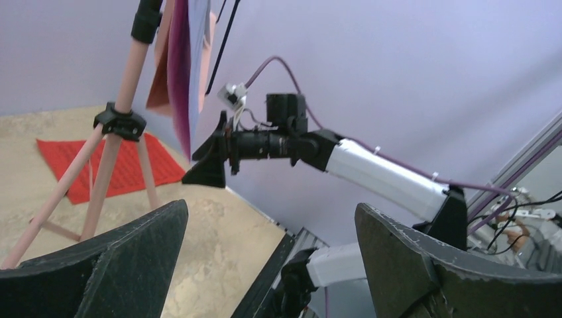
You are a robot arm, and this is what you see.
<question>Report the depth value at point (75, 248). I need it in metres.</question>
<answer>The distance between the lens and point (75, 248) is 0.08 metres.</answer>
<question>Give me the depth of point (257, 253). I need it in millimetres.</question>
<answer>The z-distance from the camera to point (257, 253) is 714 millimetres.</answer>
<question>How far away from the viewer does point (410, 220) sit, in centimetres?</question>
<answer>Point (410, 220) lies at roughly 75 centimetres from the camera.</answer>
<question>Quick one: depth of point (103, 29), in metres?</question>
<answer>In this image, the depth of point (103, 29) is roughly 0.75 metres.</answer>
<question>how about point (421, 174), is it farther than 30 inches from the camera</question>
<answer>No.</answer>
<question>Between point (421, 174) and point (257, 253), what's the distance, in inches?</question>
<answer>In the real scene, point (421, 174) and point (257, 253) are separated by 18 inches, point to point.</answer>
